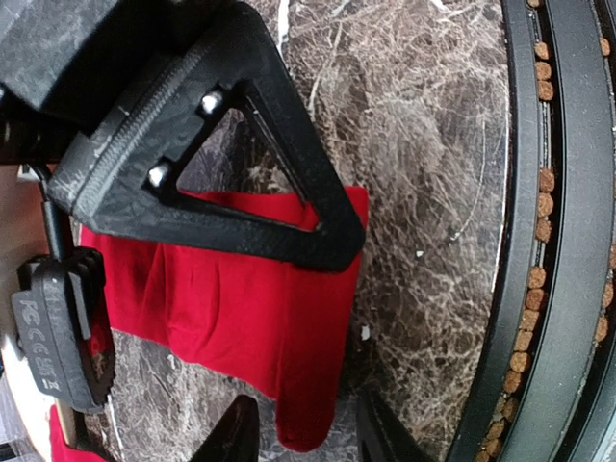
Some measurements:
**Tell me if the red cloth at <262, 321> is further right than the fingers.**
nope

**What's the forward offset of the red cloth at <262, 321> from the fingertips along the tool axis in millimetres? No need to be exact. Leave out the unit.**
41

